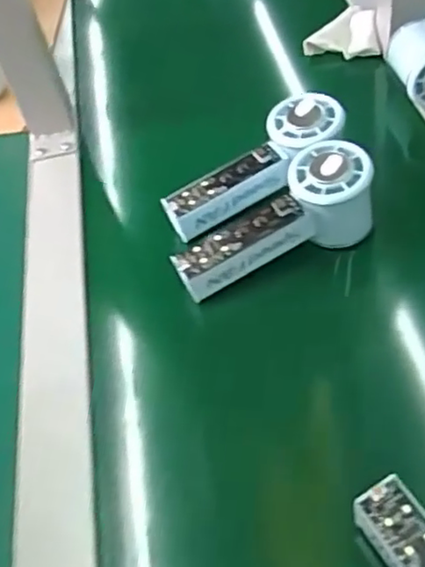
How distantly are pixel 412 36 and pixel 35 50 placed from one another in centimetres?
31.4

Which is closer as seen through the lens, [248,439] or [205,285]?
[205,285]

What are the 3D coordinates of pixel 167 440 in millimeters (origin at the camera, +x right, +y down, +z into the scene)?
(-73, 267, 1116)

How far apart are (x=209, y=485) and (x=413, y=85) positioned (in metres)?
0.799

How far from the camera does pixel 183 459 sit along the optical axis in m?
1.105

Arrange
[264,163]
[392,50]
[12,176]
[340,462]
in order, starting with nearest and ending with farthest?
[264,163], [392,50], [12,176], [340,462]

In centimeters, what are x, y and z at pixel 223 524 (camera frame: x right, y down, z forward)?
(2.2, 39.2, 106.7)

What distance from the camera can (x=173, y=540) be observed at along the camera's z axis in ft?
3.534

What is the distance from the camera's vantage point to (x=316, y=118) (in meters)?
0.446

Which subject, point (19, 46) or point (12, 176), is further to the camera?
point (12, 176)

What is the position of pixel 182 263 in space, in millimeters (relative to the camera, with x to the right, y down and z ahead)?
(-19, -14, 417)

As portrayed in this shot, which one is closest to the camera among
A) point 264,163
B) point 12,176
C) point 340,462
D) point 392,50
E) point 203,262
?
point 203,262

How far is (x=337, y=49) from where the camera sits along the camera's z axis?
1.920 ft

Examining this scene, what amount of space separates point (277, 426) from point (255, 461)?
6.8cm

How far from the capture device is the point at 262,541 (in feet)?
3.441

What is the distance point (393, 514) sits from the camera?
12.02 inches

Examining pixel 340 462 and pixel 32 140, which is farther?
pixel 340 462

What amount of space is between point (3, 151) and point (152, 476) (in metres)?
0.683

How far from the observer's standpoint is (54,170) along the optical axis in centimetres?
54.9

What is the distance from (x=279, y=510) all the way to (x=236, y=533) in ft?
0.257

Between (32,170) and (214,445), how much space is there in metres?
0.683

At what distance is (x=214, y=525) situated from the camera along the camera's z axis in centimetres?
106.8

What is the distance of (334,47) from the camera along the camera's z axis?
0.585m
